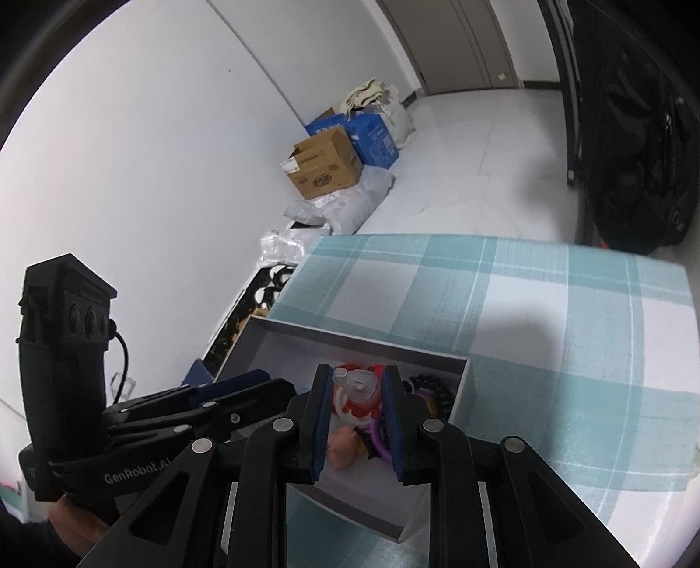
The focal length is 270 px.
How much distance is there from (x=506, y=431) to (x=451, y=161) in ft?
4.001

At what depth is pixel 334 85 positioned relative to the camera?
115.7 centimetres

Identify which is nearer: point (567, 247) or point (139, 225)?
point (567, 247)

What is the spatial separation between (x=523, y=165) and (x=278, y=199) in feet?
3.485

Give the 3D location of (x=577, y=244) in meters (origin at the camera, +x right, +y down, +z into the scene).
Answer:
(0.642, -0.171, 0.582)

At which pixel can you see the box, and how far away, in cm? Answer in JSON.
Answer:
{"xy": [349, 341], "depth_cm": 17.0}

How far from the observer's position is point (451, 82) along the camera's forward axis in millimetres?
1570

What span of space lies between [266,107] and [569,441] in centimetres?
134.2

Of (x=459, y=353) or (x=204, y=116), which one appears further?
(x=204, y=116)

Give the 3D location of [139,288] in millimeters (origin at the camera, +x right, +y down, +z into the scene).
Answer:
(-758, -49, 710)

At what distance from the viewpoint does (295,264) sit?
3.376ft

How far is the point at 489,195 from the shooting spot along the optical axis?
0.844m

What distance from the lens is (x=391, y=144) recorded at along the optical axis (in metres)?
1.191

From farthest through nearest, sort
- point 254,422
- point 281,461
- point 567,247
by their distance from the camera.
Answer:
1. point 567,247
2. point 254,422
3. point 281,461

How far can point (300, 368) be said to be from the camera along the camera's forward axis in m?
0.243

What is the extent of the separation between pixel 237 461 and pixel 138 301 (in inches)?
38.49

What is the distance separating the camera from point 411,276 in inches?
9.82

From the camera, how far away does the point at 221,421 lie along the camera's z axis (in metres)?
0.101
